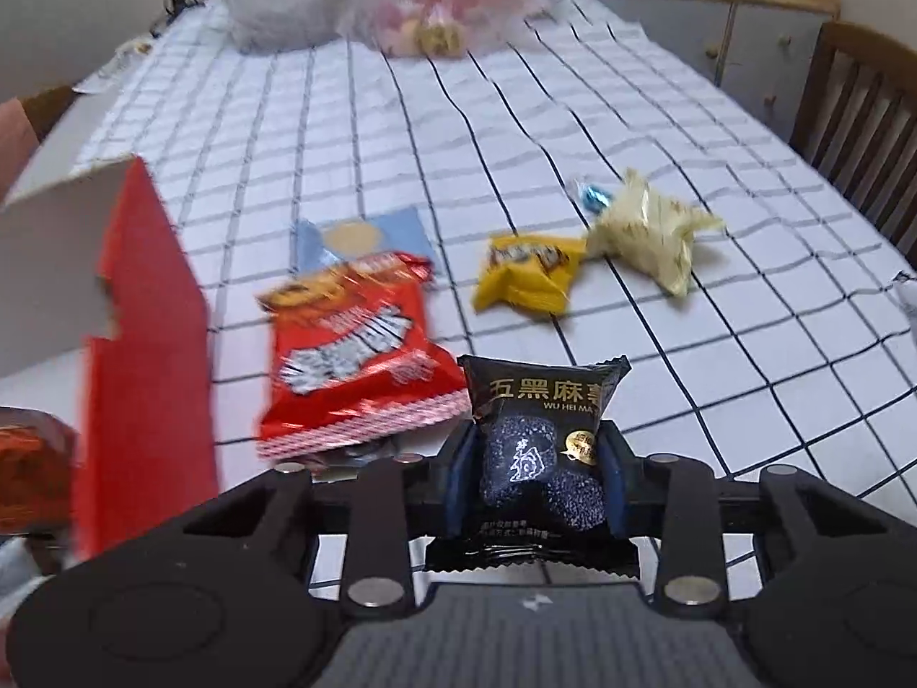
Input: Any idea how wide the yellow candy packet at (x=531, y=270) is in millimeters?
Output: 51 mm
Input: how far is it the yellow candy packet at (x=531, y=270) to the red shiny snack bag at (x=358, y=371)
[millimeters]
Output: 104 mm
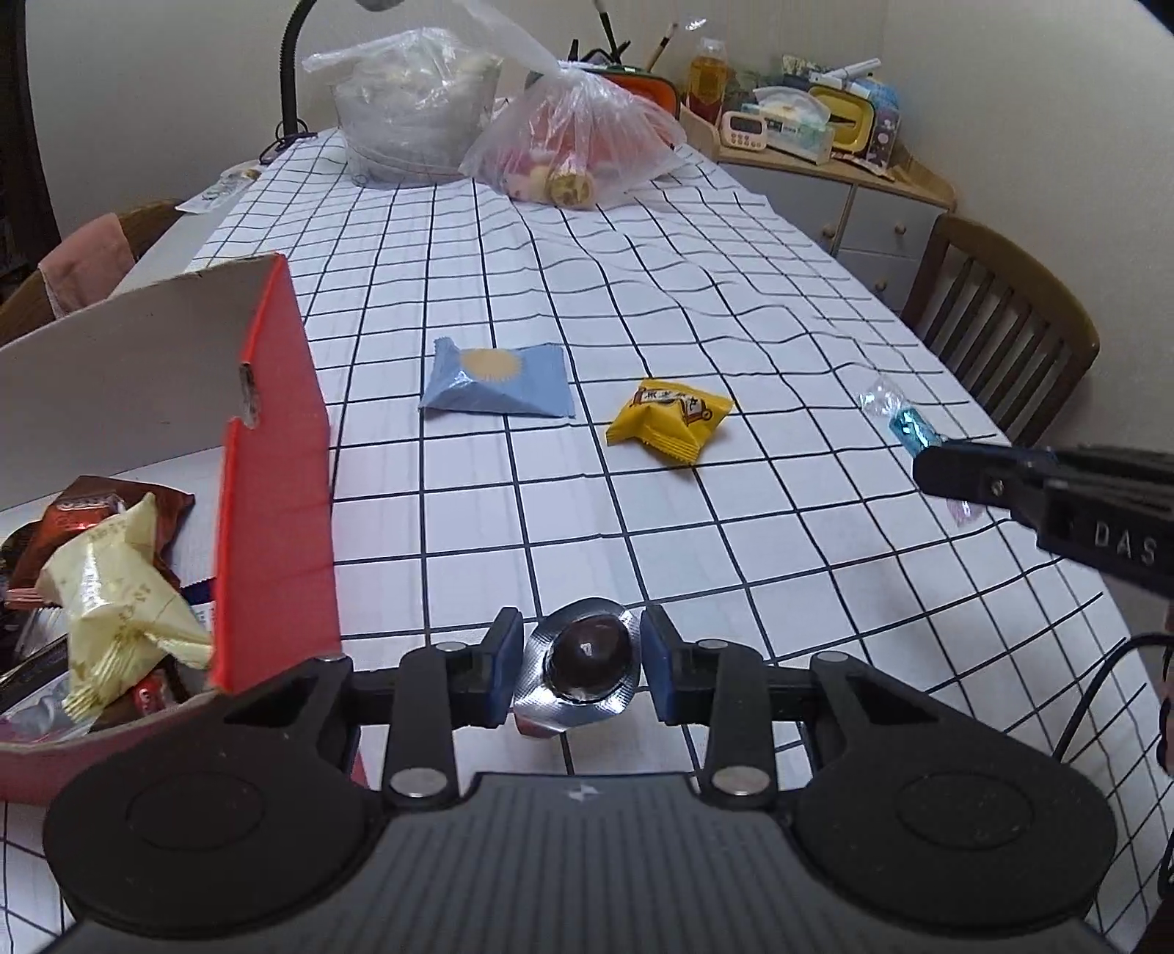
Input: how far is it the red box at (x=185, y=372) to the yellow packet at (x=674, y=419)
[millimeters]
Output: 262 mm
